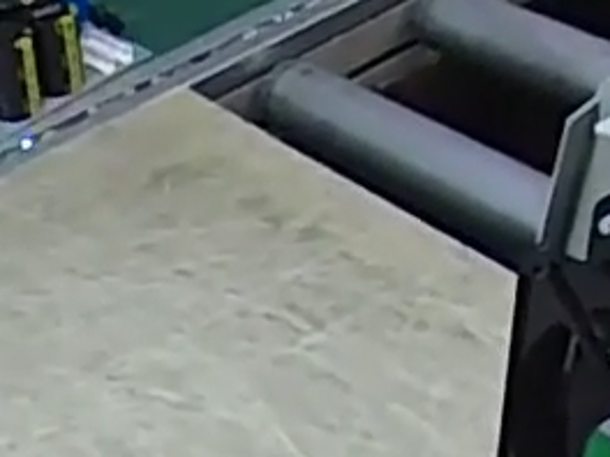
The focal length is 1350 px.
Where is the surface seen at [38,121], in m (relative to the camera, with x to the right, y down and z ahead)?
(-0.162, -0.065, 0.810)

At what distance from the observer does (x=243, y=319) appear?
0.667 m

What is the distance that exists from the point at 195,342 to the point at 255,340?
0.096 feet

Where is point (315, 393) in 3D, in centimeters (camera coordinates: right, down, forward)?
(0.4, 7.7, 62.8)

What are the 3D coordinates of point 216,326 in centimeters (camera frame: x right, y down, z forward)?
(-4.4, 4.8, 66.4)

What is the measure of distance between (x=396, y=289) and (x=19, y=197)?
0.218 m

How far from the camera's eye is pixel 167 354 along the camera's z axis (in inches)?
25.52

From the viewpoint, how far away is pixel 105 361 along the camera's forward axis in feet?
2.115

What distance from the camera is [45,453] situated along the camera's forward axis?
1.956 ft

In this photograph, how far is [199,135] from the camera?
30.84 inches

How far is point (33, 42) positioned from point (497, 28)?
0.324 metres

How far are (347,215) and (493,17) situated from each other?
26.9cm

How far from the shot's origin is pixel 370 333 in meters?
0.660

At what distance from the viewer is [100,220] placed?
2.380 ft

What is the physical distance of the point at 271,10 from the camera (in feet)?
3.011

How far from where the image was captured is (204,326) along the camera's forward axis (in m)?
0.663

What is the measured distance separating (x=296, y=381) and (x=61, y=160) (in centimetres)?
22.4
